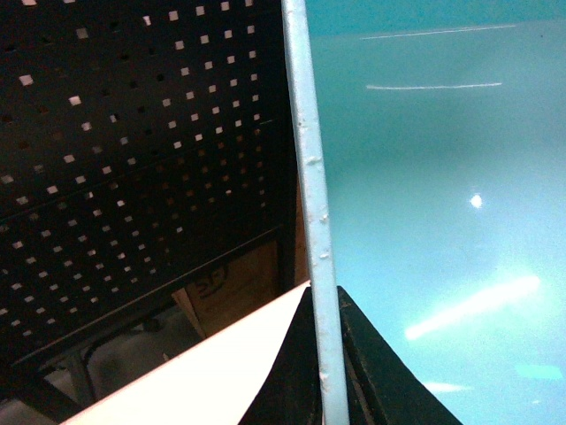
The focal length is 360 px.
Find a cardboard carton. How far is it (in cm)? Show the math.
Location: (235, 287)
Opposite edges: (189, 316), (278, 264)
Span in pixels = √((278 - 189)² + (316 - 264)²) = 103 px
Real span ≈ 29.3 cm
Depth = focal length × real span / span in pixels = 360 × 29.3 / 103 = 102.4 cm
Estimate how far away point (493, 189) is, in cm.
17.3
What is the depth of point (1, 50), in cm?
36.8
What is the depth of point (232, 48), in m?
0.518
